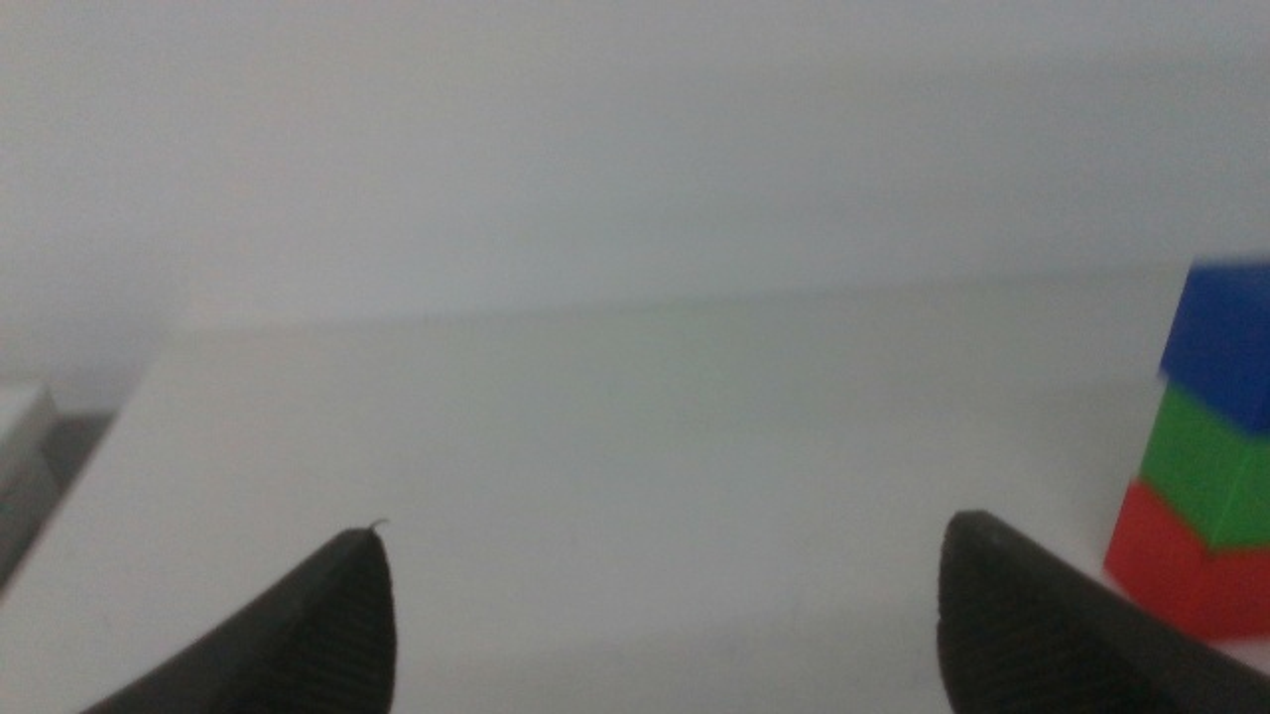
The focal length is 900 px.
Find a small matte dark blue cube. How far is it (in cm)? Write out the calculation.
Pixel: (1215, 363)
Edges: (1215, 264), (1215, 409)
Span in pixels = 409 - 264 = 145 px
Physical span ~ 5.2 cm
Distance from the camera = focal length * physical span / span in pixels = 900 * 5.2 / 145 = 32.3 cm
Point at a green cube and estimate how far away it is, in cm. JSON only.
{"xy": [1205, 463], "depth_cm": 33.0}
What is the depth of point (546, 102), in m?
0.590
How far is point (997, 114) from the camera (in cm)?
64.8
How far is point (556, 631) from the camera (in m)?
0.371
